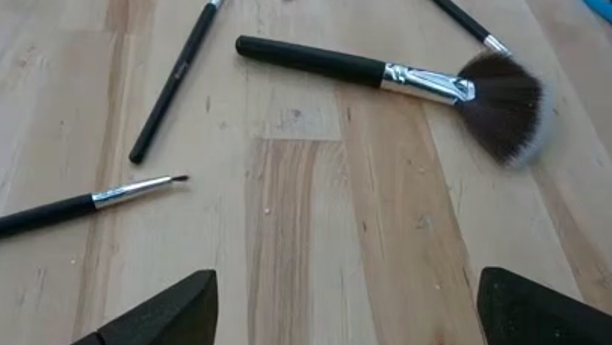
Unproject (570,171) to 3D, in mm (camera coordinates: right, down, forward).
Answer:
(121, 0, 223)

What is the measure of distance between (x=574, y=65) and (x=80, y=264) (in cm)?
26.5

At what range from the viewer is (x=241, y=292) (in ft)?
0.544

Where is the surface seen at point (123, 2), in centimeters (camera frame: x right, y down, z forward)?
(-9.2, -8.5, 25.0)

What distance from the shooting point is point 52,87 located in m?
0.210

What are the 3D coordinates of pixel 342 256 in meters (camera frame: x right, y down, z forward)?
(0.013, 0.031, 0.180)

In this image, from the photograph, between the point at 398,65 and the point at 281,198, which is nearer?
the point at 281,198

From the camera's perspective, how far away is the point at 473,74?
0.794 ft

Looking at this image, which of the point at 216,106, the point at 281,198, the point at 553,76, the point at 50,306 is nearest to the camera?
the point at 50,306

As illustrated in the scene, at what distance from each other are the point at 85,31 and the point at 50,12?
0.85 inches

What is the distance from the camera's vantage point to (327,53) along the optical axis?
0.765 feet

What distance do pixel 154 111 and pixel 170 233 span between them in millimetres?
57

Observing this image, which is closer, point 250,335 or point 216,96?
point 250,335

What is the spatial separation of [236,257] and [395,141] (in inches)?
3.56

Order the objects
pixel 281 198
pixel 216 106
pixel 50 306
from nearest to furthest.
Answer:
pixel 50 306 < pixel 281 198 < pixel 216 106

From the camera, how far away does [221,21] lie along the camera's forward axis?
0.825 ft

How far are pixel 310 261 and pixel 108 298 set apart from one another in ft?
0.230

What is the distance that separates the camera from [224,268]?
17.1 centimetres

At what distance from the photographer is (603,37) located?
29.4cm

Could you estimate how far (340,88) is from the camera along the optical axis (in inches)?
9.23

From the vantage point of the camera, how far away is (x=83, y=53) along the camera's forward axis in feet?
0.736

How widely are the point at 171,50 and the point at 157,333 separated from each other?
0.185 m

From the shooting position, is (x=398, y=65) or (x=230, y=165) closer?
(x=230, y=165)
